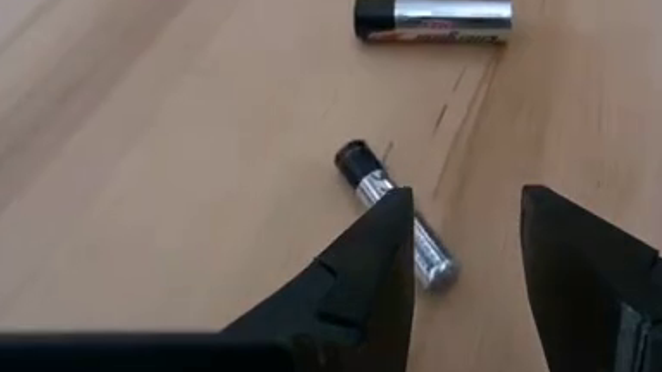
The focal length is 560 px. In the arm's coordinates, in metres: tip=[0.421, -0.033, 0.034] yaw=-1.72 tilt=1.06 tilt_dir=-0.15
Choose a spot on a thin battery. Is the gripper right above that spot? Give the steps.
Thin battery: pixel (431, 257)
Where the gripper would land: (451, 270)
Offset right in the picture ≈ -0.004 m
Offset up in the picture ≈ 0.002 m
Picture right, in the arm's axes = (cos(yaw), sin(yaw)) = (cos(-1.72), sin(-1.72)) = (-0.149, -0.989)
Picture up, in the arm's axes = (-sin(yaw), cos(yaw)) = (0.989, -0.149)
Move = offset right · picture right + offset up · picture up = -0.004 · (-0.149, -0.989) + 0.002 · (0.989, -0.149) = (0.003, 0.004) m
Goal = tip + move = (0.421, -0.033) + (0.003, 0.004) = (0.424, -0.029) m
Distance to move = √(0.003² + 0.004²) = 0.005 m
Lined up (within 0.02 m)? 0.005 < 0.02, so yes
